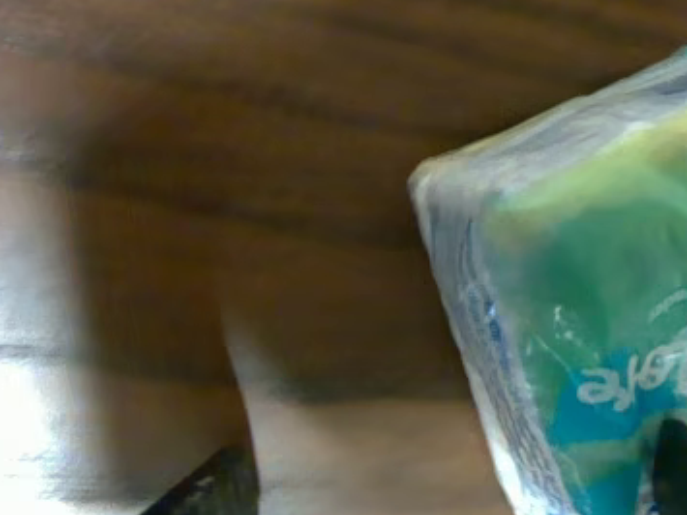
For the tool tip to get to the green-and-teal translucent plastic packet near (651,302), move it 2.7 cm right, 3.5 cm up and 0.5 cm back.
